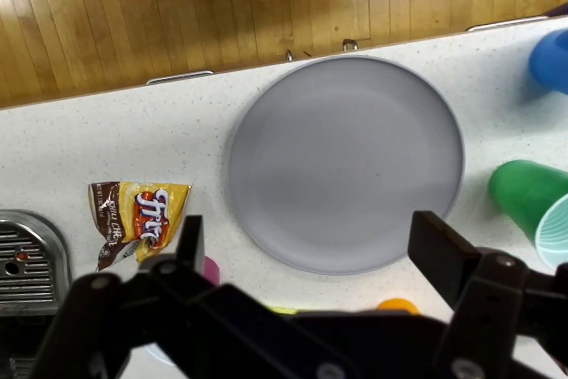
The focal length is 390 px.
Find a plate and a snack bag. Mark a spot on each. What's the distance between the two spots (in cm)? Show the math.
Plate: pixel (347, 156), depth: about 44.2 cm
Snack bag: pixel (137, 208), depth: about 47.1 cm
Difference in the image plane: about 25.6 cm
Depth difference = 47.1 - 44.2 = 2.9 cm
Total distance = sqrt(difference in the image plane^2 + depth difference^2) = sqrt(25.6^2 + 2.9^2) = 25.8 cm
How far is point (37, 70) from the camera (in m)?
1.34
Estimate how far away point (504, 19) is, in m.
1.15
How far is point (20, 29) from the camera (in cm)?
129.7
